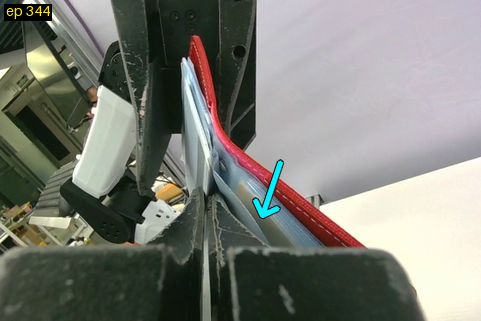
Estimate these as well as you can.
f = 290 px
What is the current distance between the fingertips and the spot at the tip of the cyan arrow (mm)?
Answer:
47
